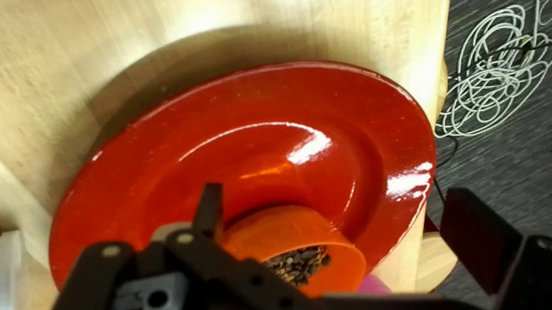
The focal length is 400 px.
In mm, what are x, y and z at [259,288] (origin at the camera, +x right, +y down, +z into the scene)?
(-4, 30, 89)

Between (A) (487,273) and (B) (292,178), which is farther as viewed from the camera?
(B) (292,178)

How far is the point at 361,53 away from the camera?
23.7 cm

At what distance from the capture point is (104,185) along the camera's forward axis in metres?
0.210

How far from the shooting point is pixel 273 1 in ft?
0.655

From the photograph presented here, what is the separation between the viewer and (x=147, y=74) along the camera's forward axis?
7.90 inches

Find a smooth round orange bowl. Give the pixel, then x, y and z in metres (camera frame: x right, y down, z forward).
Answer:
(287, 227), at (0.007, 0.048, 0.268)

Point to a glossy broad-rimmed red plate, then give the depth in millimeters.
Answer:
(249, 145), 245 millimeters

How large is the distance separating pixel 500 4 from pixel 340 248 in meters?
1.372

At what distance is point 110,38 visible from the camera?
184 millimetres

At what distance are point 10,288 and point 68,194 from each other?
0.053 m

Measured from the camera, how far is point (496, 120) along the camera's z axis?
66.48 inches

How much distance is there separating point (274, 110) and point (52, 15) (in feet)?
0.381

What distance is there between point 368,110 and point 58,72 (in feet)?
0.538

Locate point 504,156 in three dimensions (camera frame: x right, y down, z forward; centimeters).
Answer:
(103.4, 0.9, 186.5)

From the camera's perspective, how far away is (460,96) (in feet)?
5.036

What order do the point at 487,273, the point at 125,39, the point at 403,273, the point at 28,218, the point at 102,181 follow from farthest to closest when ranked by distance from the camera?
1. the point at 403,273
2. the point at 28,218
3. the point at 102,181
4. the point at 125,39
5. the point at 487,273

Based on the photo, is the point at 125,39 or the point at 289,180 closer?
the point at 125,39

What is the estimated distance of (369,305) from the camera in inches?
3.73
